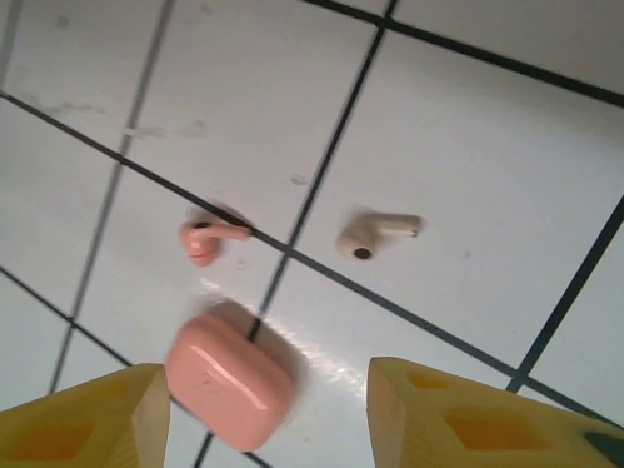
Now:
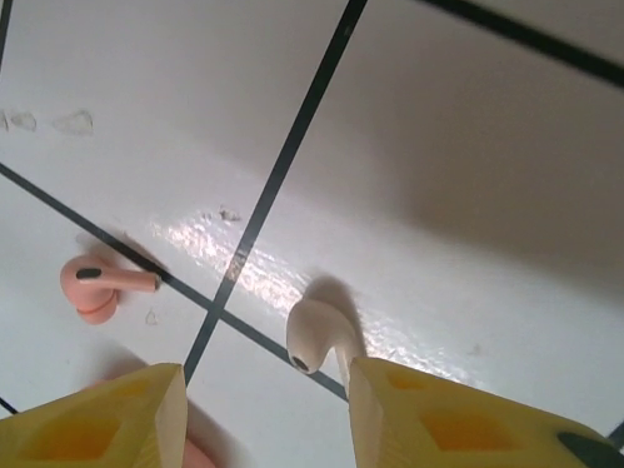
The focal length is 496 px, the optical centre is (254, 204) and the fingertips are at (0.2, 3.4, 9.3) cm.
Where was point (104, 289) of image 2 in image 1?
[210, 239]
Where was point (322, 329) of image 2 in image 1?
[364, 230]
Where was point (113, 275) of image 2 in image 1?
[218, 227]
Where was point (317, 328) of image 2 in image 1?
[359, 233]
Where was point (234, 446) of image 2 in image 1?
[300, 358]
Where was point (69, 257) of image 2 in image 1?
[181, 222]
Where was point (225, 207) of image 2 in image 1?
[295, 176]
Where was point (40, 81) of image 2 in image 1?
[170, 105]
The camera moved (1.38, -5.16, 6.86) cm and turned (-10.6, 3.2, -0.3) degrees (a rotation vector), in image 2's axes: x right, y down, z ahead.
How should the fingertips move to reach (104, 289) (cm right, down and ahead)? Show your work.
Match in image 1: (210, 239)
Lens distortion: small
With the camera's turn undone = (210, 239) rotated by (10.6, -3.2, 0.3) degrees = (182, 147)
Parallax in y = 147 - 289 = -142 px
Pixels from centre = 147 - 204 = -57 px
Depth = (focal length * move down - pixels from centre * move ahead) / parallax = (496 * (-5.16) - (-57) * 6.86) / (-142) = (-2559.36 - (-391.02)) / (-142) = -2168.34 / (-142) = 15.3 cm
Right of the camera = (x - centre x) * depth / focal length = (104 - 254) * 15.3 / 496 = -4.6 cm
Down from the camera = (y - centre y) * depth / focal length = (289 - 204) * 15.3 / 496 = 2.6 cm
Offset = (right, down, depth) - fingertips = (-4.6, 2.6, 15.3) - (0.2, 3.4, 9.3) = (-4.8, -0.8, 6.0) cm
Between the fingers? no
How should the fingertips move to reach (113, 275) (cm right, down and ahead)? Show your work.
Match in image 1: (218, 227)
Lens distortion: small
With the camera's turn undone = (218, 227) rotated by (10.6, -3.2, 0.3) degrees = (190, 134)
Parallax in y = 134 - 275 = -141 px
Pixels from centre = 134 - 204 = -70 px
Depth = (focal length * move down - pixels from centre * move ahead) / parallax = (496 * (-5.16) - (-70) * 6.86) / (-141) = (-2559.36 - (-480.2)) / (-141) = -2079.16 / (-141) = 14.7 cm
Right of the camera = (x - centre x) * depth / focal length = (113 - 254) * 14.7 / 496 = -4.2 cm
Down from the camera = (y - centre y) * depth / focal length = (275 - 204) * 14.7 / 496 = 2.1 cm
Offset = (right, down, depth) - fingertips = (-4.2, 2.1, 14.7) - (0.2, 3.4, 9.3) = (-4.4, -1.3, 5.4) cm
Between the fingers? no
